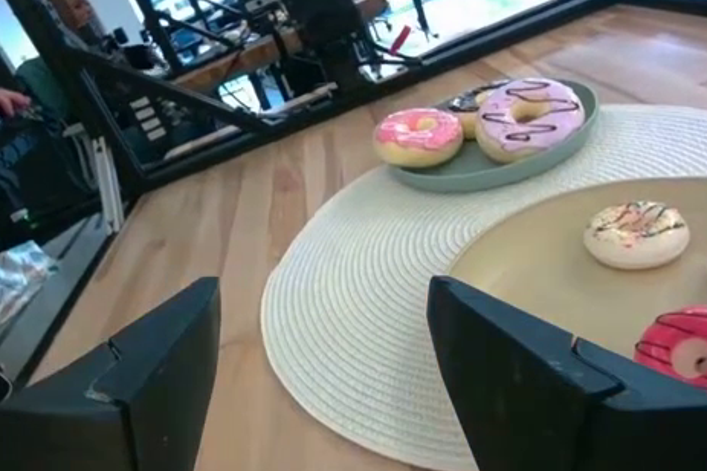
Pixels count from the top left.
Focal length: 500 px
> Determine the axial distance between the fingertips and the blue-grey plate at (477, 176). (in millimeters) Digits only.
289
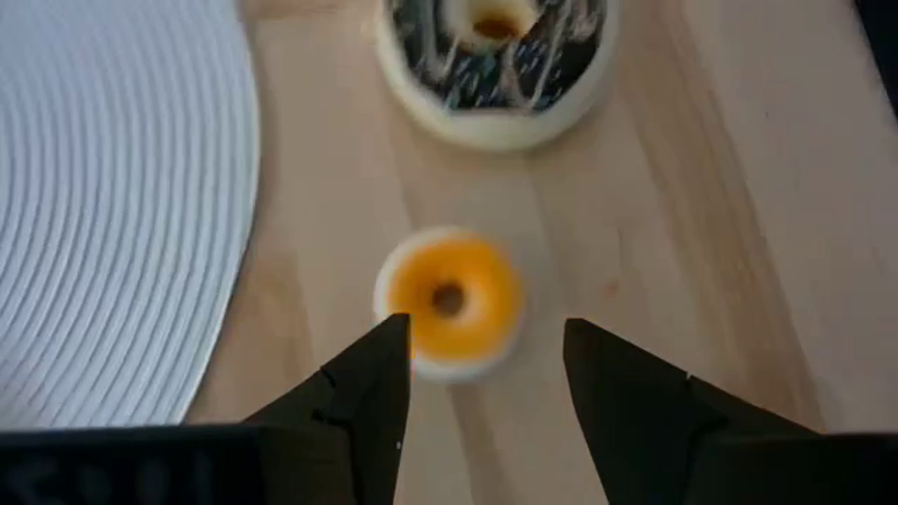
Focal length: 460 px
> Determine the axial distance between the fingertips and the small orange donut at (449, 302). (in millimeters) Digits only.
39
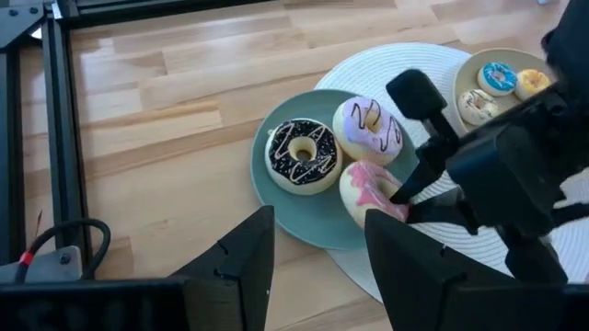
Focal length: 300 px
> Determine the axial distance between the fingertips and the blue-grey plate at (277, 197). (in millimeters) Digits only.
186
